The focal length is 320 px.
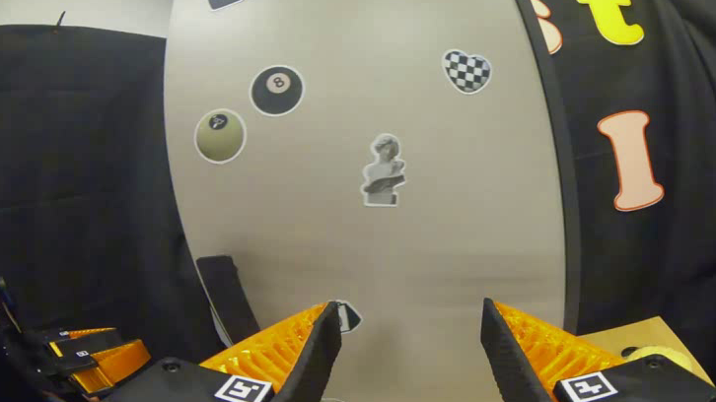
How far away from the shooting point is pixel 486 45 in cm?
23.7

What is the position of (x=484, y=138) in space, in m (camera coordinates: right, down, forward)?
(0.106, -0.060, 0.246)

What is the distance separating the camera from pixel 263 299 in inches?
9.20

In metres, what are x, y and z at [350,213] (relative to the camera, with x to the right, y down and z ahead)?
(-0.006, 0.011, 0.239)

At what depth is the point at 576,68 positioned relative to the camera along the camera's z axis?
0.618 m

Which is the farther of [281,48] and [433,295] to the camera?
[433,295]

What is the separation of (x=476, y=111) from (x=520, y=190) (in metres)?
0.089

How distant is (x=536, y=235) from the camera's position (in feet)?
0.849

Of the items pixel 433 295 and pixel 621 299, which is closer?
pixel 433 295

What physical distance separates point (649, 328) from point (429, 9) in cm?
98.2

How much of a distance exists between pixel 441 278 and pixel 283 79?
0.729 feet

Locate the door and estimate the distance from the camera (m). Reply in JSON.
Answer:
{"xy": [367, 209], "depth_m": 0.240}

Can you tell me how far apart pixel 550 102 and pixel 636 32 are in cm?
81.6

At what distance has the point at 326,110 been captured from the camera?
0.228 m

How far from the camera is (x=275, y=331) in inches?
4.72

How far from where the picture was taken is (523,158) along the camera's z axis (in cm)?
25.0

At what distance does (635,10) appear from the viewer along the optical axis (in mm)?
497

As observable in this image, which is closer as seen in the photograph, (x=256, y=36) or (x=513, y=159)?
(x=256, y=36)
